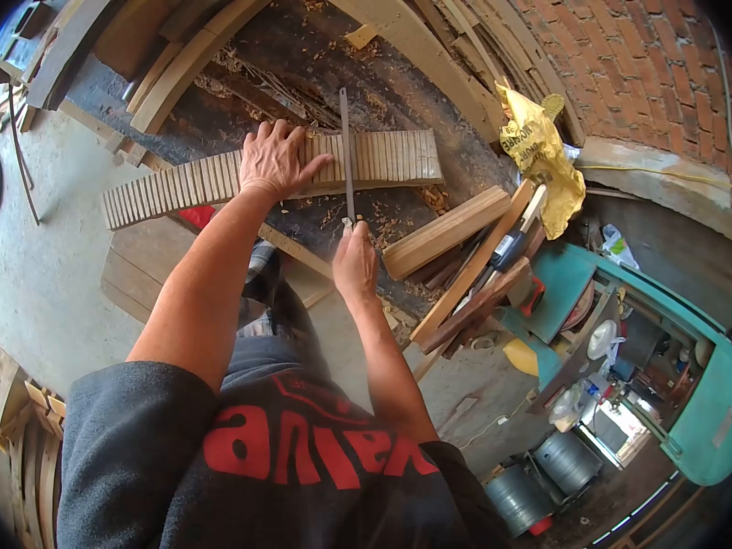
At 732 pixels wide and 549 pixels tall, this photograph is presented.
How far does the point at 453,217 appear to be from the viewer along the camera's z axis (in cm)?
52.1

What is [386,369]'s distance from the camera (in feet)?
1.302

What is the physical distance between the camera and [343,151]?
403 mm

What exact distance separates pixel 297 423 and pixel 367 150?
38.7 centimetres

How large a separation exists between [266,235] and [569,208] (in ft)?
4.494

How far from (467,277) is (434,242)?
0.165 m

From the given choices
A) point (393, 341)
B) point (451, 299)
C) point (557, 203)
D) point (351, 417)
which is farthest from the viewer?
point (557, 203)

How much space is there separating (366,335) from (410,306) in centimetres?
22.0

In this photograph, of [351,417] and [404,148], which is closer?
[351,417]

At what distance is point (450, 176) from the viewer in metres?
0.517

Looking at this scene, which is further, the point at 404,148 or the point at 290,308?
the point at 290,308

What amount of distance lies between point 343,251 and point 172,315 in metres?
0.296

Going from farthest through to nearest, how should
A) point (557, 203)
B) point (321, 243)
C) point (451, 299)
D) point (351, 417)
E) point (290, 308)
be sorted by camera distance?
point (557, 203)
point (290, 308)
point (451, 299)
point (321, 243)
point (351, 417)

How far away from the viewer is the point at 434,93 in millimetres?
441

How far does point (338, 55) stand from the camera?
367 millimetres

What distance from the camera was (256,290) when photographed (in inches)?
22.18

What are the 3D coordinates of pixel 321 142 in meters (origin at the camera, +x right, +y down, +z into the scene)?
(-0.066, -0.200, 0.392)

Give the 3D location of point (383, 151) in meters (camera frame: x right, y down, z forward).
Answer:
(0.029, -0.198, 0.422)

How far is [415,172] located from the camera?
453mm

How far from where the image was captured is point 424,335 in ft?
2.066

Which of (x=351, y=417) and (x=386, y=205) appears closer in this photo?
(x=351, y=417)

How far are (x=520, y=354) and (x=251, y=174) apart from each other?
8.172 feet

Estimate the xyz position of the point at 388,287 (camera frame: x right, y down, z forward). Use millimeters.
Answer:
(46, 26, 574)
